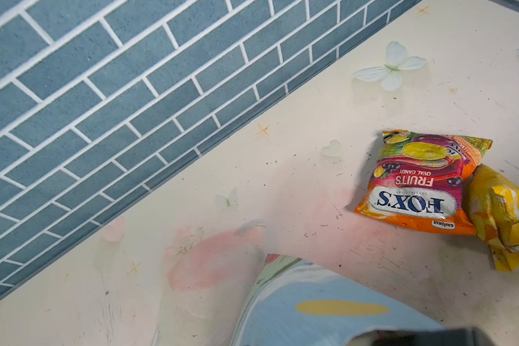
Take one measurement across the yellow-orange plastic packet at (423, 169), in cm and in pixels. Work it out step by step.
Physical span ≈ 12.4 cm
Endpoints: (413, 228), (430, 134)
Span in pixels = √((430 - 413)² + (228 - 134)²) = 96 px
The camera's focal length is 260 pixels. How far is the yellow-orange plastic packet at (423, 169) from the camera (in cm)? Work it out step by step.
Depth = focal length · physical span / span in pixels = 260 · 12.4 / 96 = 33.6 cm
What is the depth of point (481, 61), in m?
0.438
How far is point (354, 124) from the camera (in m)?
0.457
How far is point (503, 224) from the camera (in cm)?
27.7
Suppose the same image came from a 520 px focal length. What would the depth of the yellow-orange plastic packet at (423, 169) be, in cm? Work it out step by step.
Depth = focal length · physical span / span in pixels = 520 · 12.4 / 96 = 67.2 cm
